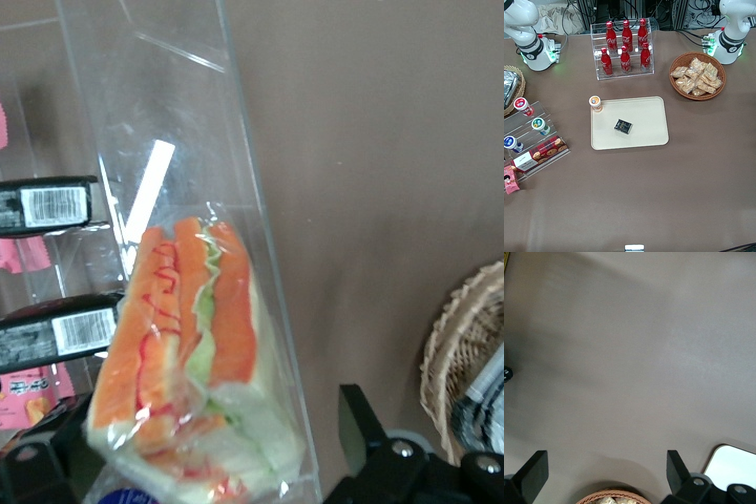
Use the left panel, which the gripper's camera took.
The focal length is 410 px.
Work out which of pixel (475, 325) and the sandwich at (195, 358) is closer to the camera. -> The sandwich at (195, 358)
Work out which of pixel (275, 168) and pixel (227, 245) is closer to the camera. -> Pixel (227, 245)
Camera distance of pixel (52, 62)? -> 13.4 inches
